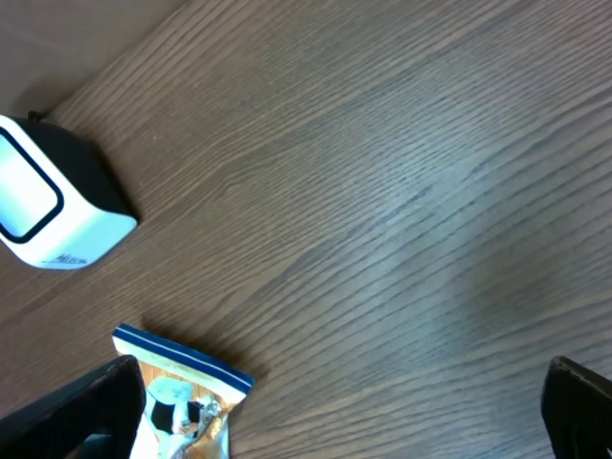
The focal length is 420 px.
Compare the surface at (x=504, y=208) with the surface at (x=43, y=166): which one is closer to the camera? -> The surface at (x=504, y=208)
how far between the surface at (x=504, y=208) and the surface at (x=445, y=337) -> 4.1 inches
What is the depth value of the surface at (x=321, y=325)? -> 13.3 inches
